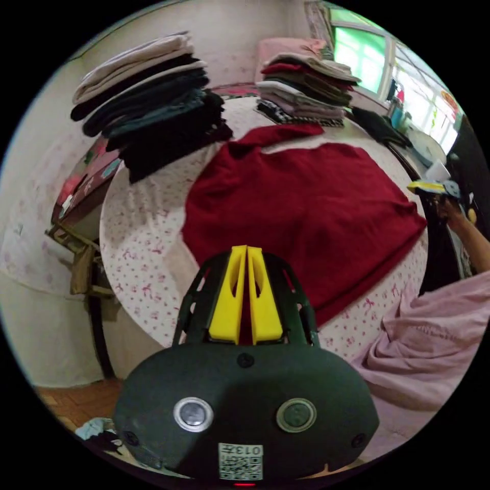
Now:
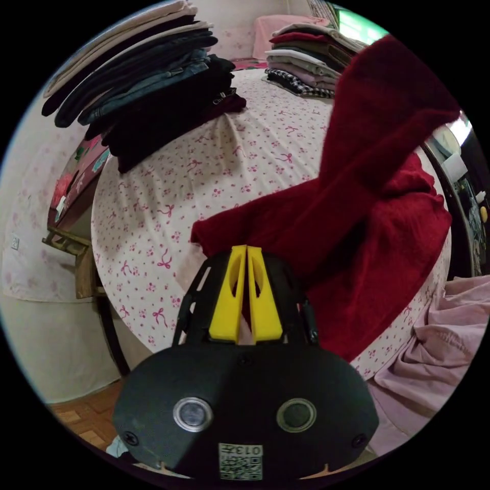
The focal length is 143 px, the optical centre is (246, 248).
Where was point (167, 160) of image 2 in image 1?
[168, 176]
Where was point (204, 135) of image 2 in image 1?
[198, 159]
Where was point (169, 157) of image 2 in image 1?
[169, 174]
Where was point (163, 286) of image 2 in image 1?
[153, 266]
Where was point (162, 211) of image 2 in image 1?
[160, 213]
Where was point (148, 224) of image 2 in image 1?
[149, 223]
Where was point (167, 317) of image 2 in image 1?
[153, 291]
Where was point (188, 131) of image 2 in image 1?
[186, 155]
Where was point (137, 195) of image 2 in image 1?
[142, 200]
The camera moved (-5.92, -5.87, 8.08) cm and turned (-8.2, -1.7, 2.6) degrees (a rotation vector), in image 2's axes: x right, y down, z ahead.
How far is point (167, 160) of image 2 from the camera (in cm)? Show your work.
Match in image 1: (168, 176)
Lens distortion: too large to triangulate
Depth ≈ 29.8 cm
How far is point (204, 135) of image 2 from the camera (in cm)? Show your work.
Match in image 1: (198, 159)
Lens distortion: too large to triangulate
Depth ≈ 30.5 cm
